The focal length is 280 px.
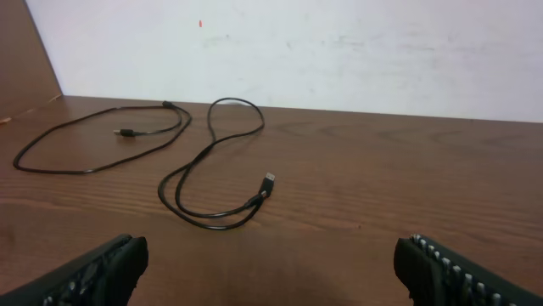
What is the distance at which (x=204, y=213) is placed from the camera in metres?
0.331

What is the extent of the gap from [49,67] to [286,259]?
0.681 m

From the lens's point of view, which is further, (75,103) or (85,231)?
(75,103)

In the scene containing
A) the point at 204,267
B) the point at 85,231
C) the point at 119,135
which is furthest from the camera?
the point at 119,135

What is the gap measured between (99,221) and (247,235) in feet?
0.569

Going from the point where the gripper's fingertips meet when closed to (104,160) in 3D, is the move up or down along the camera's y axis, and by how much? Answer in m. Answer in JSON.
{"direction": "up", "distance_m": 0.024}

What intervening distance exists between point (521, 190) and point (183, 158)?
1.636 ft

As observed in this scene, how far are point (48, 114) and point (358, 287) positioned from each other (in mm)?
651

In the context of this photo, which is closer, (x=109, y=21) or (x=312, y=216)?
(x=312, y=216)

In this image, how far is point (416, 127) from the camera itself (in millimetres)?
549

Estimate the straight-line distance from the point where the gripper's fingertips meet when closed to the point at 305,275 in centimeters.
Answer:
19.4

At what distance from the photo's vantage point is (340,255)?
288 mm

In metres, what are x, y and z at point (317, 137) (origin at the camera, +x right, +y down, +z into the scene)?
(0.080, -0.030, 0.504)

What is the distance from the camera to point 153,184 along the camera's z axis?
0.377 m

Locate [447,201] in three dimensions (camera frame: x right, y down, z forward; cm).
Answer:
(23.1, 6.4, 36.4)

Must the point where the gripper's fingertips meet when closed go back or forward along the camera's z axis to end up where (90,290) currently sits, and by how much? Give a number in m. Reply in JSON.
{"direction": "back", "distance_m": 0.023}

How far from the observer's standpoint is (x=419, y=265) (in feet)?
0.289

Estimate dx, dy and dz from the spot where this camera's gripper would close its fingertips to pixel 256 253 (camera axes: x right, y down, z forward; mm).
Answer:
(-17, 70, 192)

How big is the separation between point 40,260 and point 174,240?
128mm

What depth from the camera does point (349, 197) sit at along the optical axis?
367mm

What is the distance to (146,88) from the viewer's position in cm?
62.1

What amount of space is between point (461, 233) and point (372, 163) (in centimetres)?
15.4

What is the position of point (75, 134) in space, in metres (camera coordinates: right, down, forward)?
(-0.354, -0.034, 0.489)

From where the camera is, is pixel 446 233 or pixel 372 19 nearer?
pixel 446 233

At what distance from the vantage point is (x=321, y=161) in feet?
1.441

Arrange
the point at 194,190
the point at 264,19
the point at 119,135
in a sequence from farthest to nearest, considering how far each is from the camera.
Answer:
the point at 264,19
the point at 119,135
the point at 194,190

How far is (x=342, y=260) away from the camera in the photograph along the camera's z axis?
0.283m
